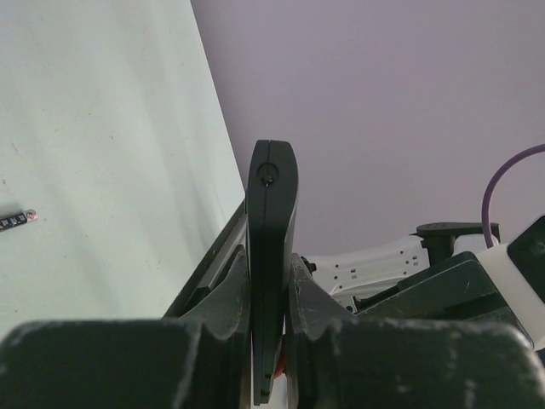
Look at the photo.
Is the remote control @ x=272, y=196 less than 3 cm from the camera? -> No.
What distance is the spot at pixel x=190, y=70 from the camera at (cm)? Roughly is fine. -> Roughly 58 cm.
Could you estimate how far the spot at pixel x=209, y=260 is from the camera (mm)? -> Roughly 543 mm.
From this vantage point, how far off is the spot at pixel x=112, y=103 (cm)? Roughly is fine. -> Roughly 37 cm.
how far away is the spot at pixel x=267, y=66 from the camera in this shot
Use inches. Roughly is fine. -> Roughly 28 in.
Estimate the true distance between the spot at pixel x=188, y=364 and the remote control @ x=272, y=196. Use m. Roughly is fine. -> Roughly 0.05 m.
